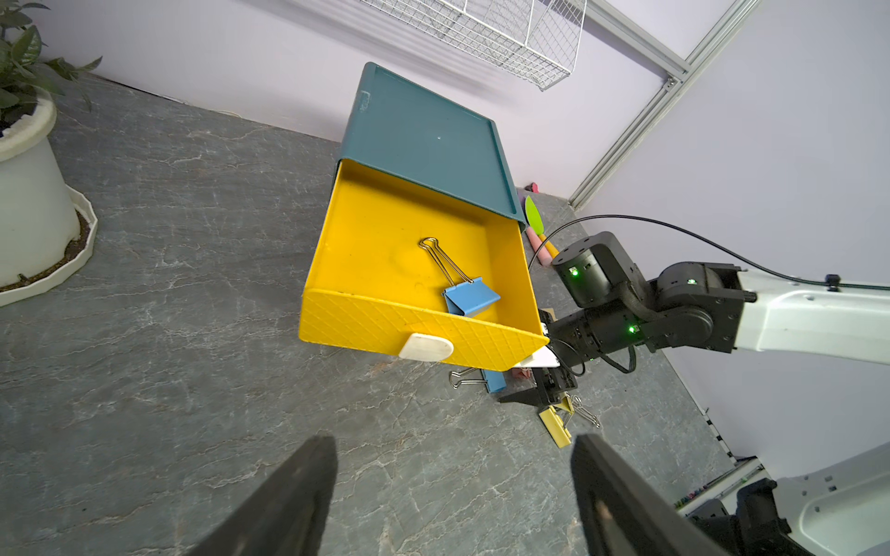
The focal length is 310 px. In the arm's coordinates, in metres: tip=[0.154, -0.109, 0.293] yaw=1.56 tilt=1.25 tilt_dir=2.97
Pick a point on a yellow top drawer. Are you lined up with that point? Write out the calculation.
Yellow top drawer: at (375, 282)
Going straight down, the gripper lands at: (313, 536)
Gap right in the image ~ -0.013 m (as if seen from straight overhead; perspective puts the point's pixel right of the landing spot)
Gap up in the image ~ 0.151 m
Image right, in the arm's axes = (cos(yaw), sin(yaw)) = (cos(1.56), sin(1.56)) = (0.011, 1.000)
Image up, in the arm's axes = (-sin(yaw), cos(yaw)) = (-1.000, 0.011)
Move = gap right * image right + gap up * image up = -0.013 * (0.011, 1.000) + 0.151 * (-1.000, 0.011) = (-0.151, -0.011) m
Goal = tip + move = (0.154, -0.109) + (-0.151, -0.011) = (0.003, -0.120) m
Distance to move = sqrt((-0.151)**2 + (-0.011)**2) = 0.151 m
Lined up (within 0.02 m)? 0.151 >= 0.02, so no
